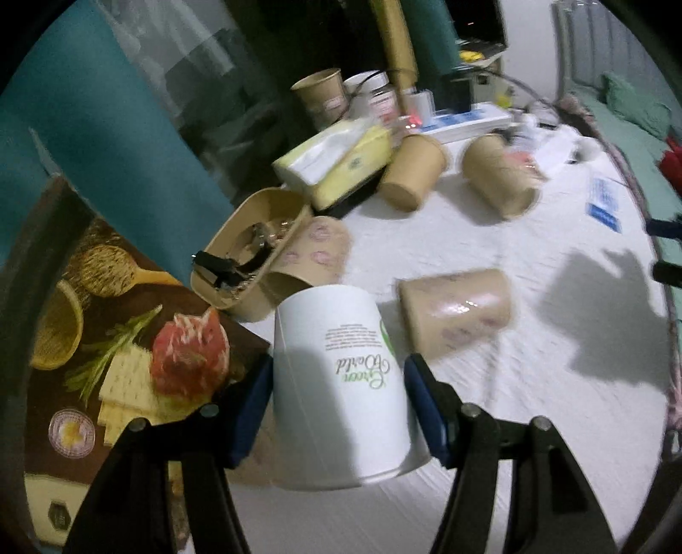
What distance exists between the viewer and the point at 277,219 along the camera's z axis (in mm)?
358

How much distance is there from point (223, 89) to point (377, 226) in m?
0.828

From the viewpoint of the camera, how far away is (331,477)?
0.222ft

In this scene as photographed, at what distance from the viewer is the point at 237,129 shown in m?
0.703

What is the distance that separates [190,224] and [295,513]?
1.072 ft

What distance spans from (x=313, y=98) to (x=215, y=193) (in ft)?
0.691

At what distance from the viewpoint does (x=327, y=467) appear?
7.0cm

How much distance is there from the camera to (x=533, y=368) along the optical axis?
17.6 cm

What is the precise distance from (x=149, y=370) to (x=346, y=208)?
11.39 inches

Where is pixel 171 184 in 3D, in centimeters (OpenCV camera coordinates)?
(-17.4, -11.1, 21.6)

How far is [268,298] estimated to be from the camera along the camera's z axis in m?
0.282

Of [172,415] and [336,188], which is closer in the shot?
[172,415]

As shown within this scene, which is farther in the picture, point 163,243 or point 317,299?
point 163,243

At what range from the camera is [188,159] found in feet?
0.740

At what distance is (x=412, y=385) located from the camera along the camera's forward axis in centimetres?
9.6

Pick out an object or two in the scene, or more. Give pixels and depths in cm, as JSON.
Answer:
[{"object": "white paper cup", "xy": [337, 384], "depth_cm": 8.9}, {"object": "printed box", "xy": [128, 341], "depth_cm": 13.5}]

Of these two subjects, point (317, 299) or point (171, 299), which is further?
point (171, 299)

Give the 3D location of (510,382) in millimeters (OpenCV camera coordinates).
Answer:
(148, 79, 180)
